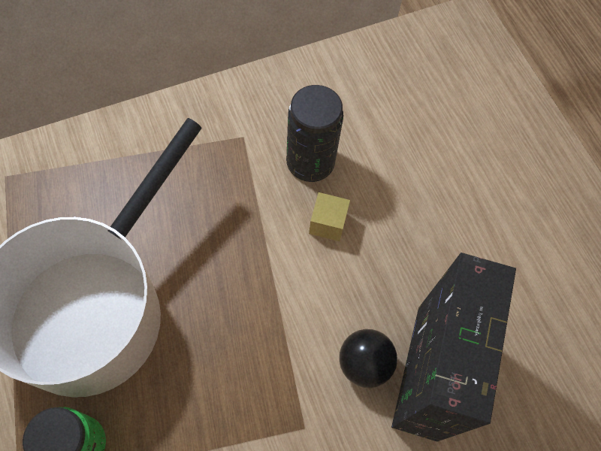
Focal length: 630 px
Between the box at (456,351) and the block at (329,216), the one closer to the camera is the box.
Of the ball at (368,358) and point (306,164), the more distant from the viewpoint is point (306,164).
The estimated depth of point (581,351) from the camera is 847 millimetres.
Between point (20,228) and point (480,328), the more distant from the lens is point (20,228).
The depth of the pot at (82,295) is 845 millimetres.
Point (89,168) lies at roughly 924 millimetres from the camera.
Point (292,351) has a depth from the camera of 832 millimetres.
